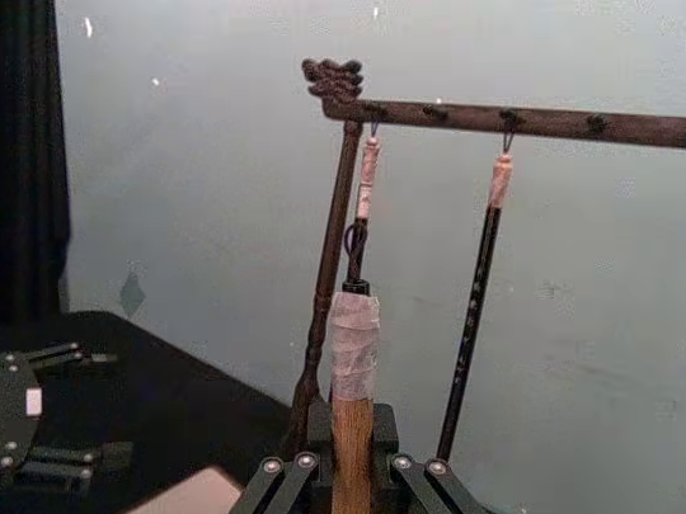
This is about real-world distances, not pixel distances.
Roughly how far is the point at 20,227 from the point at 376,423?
2.887ft

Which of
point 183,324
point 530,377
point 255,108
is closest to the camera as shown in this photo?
point 530,377

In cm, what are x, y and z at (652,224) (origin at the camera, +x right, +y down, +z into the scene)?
(22.8, -2.4, 37.4)

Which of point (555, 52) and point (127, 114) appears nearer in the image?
point (555, 52)

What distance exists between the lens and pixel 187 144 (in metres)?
0.665

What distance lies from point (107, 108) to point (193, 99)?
209mm

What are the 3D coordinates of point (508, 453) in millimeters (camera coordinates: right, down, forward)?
(150, 179, 455)

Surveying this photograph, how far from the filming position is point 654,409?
385 millimetres

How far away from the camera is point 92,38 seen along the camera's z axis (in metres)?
0.768

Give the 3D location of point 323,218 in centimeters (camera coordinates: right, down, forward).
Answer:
(-2.2, -4.2, 54.8)

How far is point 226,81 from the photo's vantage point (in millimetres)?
609

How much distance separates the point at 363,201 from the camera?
1.032 ft

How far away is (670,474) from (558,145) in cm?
26.7

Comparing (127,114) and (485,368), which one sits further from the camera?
(127,114)

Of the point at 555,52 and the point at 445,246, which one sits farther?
the point at 445,246

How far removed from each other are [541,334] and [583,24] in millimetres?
247

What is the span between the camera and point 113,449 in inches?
11.96

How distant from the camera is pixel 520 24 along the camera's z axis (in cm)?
41.1

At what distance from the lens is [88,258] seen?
2.787 ft

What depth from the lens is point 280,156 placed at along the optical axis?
57.5 cm

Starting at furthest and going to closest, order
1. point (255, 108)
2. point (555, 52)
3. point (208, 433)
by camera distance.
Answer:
point (255, 108), point (208, 433), point (555, 52)

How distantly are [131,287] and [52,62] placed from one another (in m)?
0.407

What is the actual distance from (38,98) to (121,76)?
194 mm
